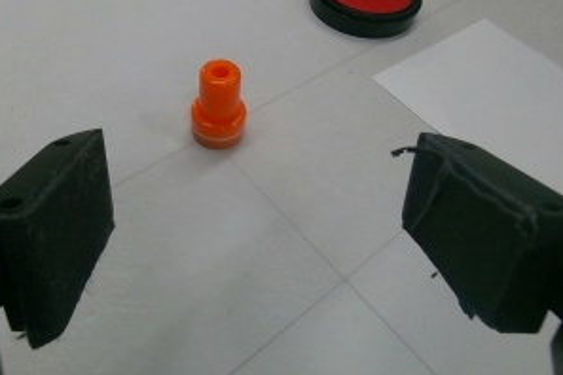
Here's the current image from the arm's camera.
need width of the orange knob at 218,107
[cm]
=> Roughly 2.3 cm
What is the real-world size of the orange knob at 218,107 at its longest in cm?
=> Roughly 4.0 cm
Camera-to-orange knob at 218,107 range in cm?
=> Roughly 17.9 cm
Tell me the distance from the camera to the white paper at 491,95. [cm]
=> Roughly 22.6 cm
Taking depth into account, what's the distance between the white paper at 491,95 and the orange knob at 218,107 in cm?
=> Roughly 15.8 cm
